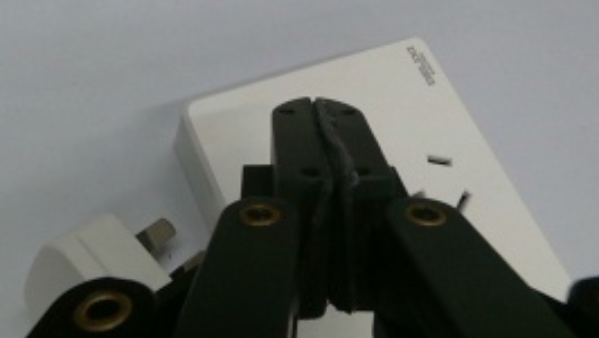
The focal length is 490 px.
depth reading for the white plug near column 97, row 258 (inches)	4.0
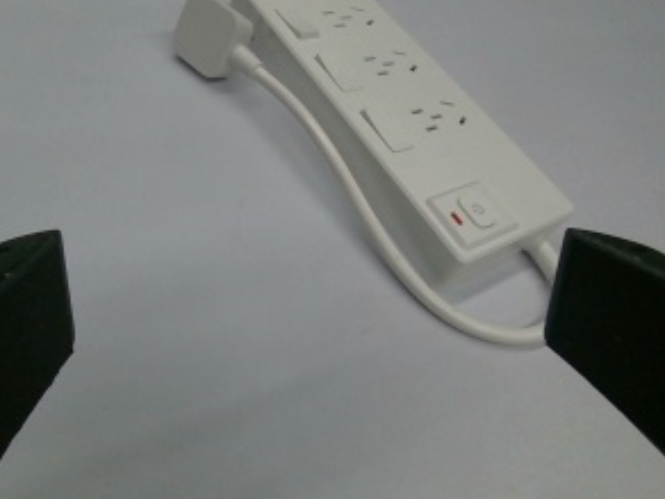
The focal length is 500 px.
depth reading for point column 415, row 301 (inches)	8.8
